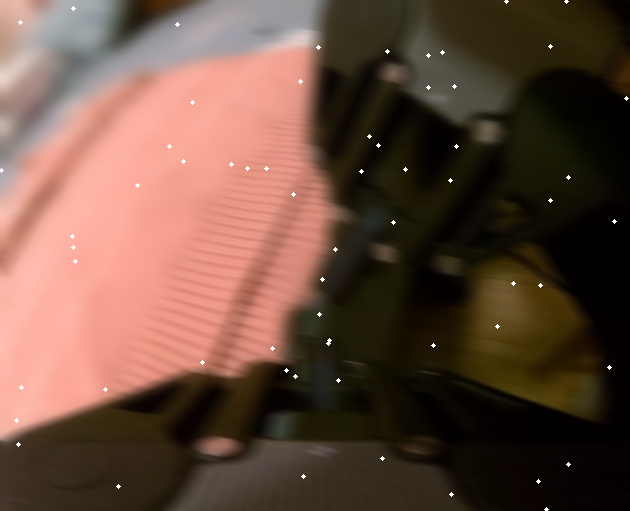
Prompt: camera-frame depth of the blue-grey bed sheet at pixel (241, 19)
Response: 0.55 m

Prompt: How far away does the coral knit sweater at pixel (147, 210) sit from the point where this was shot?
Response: 0.25 m

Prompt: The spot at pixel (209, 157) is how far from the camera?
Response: 0.27 m

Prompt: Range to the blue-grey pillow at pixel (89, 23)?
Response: 0.71 m

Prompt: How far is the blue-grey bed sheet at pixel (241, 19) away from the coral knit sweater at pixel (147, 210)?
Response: 0.52 m

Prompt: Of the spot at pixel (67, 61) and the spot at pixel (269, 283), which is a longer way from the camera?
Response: the spot at pixel (67, 61)

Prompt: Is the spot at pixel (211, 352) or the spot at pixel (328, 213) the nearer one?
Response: the spot at pixel (211, 352)

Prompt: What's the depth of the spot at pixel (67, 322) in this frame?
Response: 0.21 m

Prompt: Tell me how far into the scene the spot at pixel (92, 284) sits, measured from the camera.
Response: 0.22 m

